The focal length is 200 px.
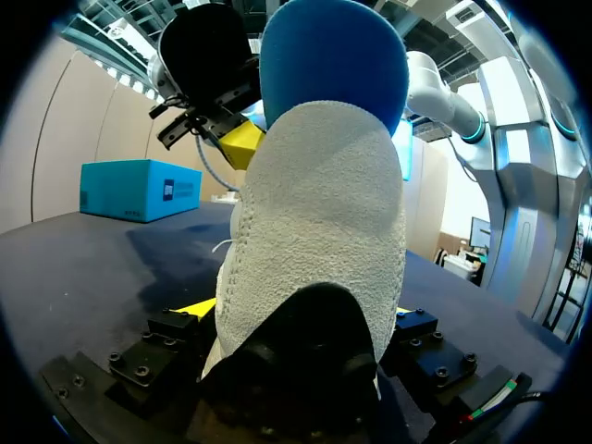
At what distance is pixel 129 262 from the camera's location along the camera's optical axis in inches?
6.66

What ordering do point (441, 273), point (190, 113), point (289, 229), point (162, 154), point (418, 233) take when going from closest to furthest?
point (289, 229) → point (190, 113) → point (441, 273) → point (162, 154) → point (418, 233)

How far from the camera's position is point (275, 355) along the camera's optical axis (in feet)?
0.154

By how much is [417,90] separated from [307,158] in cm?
48.4

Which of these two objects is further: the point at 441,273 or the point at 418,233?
the point at 418,233

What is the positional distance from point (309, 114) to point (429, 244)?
3.061 metres

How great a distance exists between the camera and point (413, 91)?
31.9 cm

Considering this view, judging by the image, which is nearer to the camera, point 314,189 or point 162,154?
point 314,189

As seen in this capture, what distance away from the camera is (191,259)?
0.225 m

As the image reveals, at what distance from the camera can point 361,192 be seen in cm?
6.0

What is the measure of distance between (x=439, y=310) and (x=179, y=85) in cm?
32.8

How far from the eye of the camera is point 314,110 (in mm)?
61

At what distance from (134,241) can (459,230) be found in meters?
3.163

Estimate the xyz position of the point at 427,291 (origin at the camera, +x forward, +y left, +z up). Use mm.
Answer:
(212, -182, -89)

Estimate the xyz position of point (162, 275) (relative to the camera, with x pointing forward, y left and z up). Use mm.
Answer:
(168, 140, -52)

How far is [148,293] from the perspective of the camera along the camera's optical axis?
0.130m

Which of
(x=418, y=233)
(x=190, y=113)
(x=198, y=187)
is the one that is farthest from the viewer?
(x=418, y=233)

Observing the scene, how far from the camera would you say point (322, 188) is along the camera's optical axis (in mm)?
60

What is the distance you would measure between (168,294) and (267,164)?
151mm

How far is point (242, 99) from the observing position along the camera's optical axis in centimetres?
13.0

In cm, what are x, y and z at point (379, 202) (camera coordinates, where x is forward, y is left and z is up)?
(6.1, -2.8, 0.8)

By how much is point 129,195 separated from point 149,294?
0.335m

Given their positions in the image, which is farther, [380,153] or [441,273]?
[441,273]
